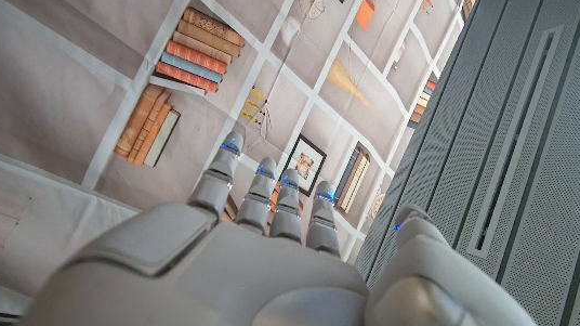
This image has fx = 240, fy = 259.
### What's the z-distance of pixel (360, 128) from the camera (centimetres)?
65.5 centimetres

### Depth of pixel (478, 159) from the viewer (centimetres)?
124.4 centimetres

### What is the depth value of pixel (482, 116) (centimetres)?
135.2 centimetres

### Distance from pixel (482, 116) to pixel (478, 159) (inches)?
10.7 inches

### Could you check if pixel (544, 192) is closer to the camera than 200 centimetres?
yep

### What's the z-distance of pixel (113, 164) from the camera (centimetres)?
42.4 centimetres

